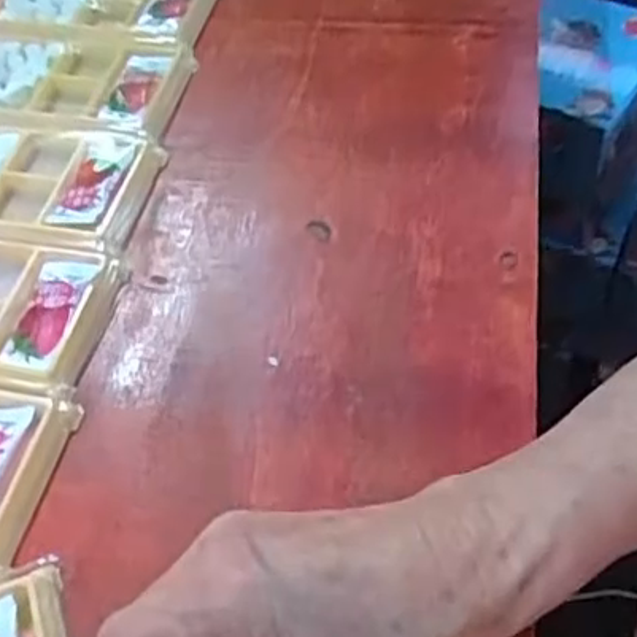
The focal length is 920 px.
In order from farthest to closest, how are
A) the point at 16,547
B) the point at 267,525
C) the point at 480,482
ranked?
the point at 16,547 → the point at 480,482 → the point at 267,525

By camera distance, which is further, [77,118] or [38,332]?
[77,118]

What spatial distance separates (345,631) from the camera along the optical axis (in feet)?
0.821

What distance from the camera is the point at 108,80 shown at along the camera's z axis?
0.509 m

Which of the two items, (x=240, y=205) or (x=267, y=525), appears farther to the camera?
(x=240, y=205)

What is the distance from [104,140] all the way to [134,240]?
6.3 centimetres

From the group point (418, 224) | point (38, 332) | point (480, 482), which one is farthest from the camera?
point (418, 224)

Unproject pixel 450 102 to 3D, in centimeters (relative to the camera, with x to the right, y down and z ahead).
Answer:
(7.0, -11.5, 49.3)

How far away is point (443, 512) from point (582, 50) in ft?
1.981

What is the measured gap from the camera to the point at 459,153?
46.1 centimetres

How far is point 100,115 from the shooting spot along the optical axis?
1.563ft

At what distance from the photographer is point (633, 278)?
84.7 centimetres

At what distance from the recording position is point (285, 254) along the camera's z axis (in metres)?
0.429

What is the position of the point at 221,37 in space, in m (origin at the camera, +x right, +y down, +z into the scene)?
(-0.057, -0.167, 0.539)

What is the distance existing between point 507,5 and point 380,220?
0.600 ft

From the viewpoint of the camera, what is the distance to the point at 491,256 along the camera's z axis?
0.426 m

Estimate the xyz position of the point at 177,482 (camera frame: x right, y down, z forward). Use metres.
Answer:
(-0.055, 0.063, 0.357)

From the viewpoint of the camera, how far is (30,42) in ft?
1.720

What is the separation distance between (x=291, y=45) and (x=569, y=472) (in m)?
0.329

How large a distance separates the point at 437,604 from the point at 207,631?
0.208ft

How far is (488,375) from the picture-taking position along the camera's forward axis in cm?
39.0

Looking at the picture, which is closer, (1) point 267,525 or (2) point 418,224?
(1) point 267,525

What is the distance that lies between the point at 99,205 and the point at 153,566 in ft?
0.598
